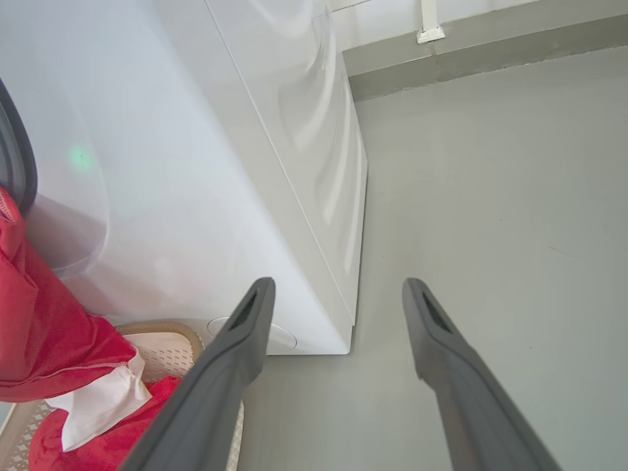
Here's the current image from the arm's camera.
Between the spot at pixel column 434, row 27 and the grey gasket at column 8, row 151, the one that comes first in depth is the grey gasket at column 8, row 151.
